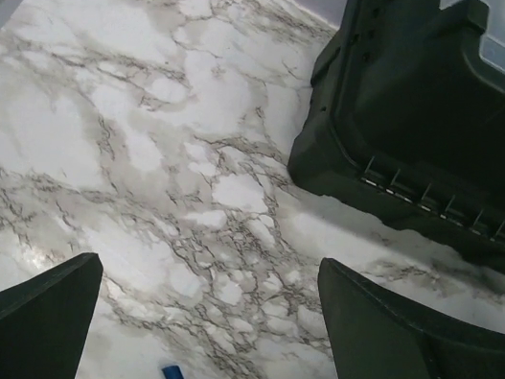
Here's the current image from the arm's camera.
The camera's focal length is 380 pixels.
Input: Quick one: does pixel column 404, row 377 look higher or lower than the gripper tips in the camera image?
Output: lower
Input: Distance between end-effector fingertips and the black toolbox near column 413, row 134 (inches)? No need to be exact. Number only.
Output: 8
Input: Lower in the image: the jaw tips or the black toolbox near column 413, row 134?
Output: the jaw tips
